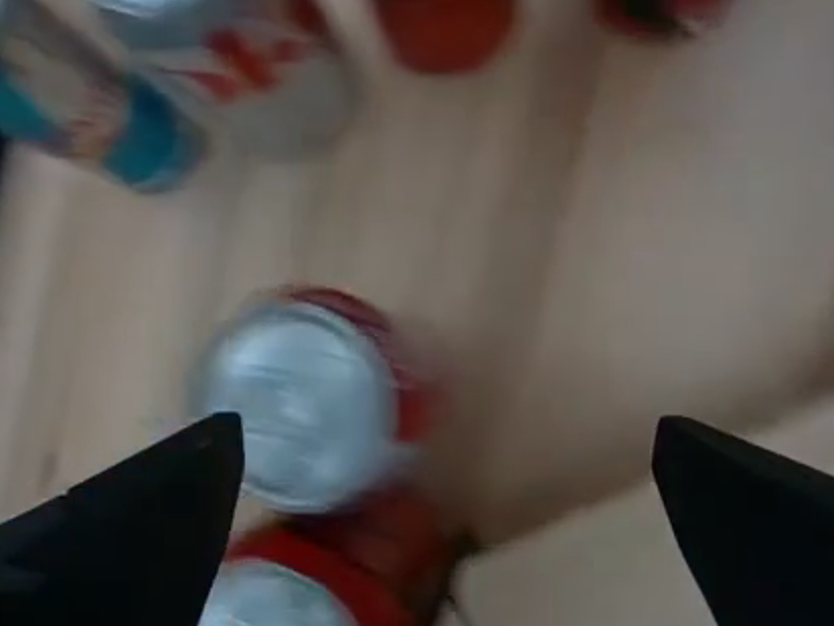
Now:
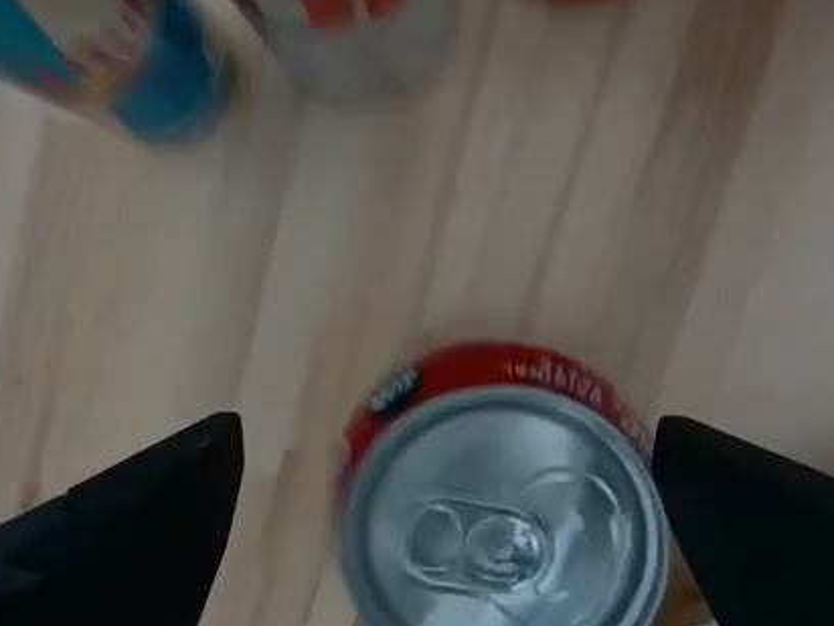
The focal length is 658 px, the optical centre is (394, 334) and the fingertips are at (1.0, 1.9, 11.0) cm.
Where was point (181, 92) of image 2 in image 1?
[155, 153]
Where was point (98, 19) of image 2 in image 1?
[77, 101]
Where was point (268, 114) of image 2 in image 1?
[224, 169]
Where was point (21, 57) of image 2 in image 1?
[36, 131]
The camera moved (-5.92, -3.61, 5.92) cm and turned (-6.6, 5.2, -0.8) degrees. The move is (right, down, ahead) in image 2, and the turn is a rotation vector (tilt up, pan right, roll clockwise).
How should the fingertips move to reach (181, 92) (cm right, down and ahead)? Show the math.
In image 1: (155, 153)
Lens distortion: small
Corrected for the turn = (155, 153) rotated by (6.6, -5.2, 0.8) degrees = (77, 55)
Disparity in x = 77 - 181 = -104 px
Pixels from centre = 77 - 394 = -317 px
Depth = (focal length × move right - pixels from centre × move ahead) / disparity = (658 × (-5.92) - (-317) × 5.92) / (-104) = (-3895.36 - (-1876.64)) / (-104) = -2018.72 / (-104) = 19.4 cm
Right of the camera = (x - centre x) × depth / focal length = (181 - 394) × 19.4 / 658 = -6.3 cm
Down from the camera = (y - centre y) × depth / focal length = (92 - 334) × 19.4 / 658 = -7.1 cm
Offset = (right, down, depth) - fingertips = (-6.3, -7.1, 19.4) - (1.0, 1.9, 11.0) = (-7.3, -9.0, 8.4) cm
Between the fingers? no
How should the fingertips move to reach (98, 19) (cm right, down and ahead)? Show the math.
In image 1: (77, 101)
Lens distortion: small
Corrected for the turn = (77, 101) rotated by (6.6, -5.2, 0.8) degrees = (-15, -9)
Disparity in x = -15 - 98 = -113 px
Pixels from centre = -15 - 394 = -409 px
Depth = (focal length × move right - pixels from centre × move ahead) / disparity = (658 × (-5.92) - (-409) × 5.92) / (-113) = (-3895.36 - (-2421.28)) / (-113) = -1474.08 / (-113) = 13.0 cm
Right of the camera = (x - centre x) × depth / focal length = (98 - 394) × 13.0 / 658 = -5.8 cm
Down from the camera = (y - centre y) × depth / focal length = (19 - 334) × 13.0 / 658 = -6.2 cm
Offset = (right, down, depth) - fingertips = (-5.8, -6.2, 13.0) - (1.0, 1.9, 11.0) = (-6.8, -8.1, 2.0) cm
Between the fingers? no
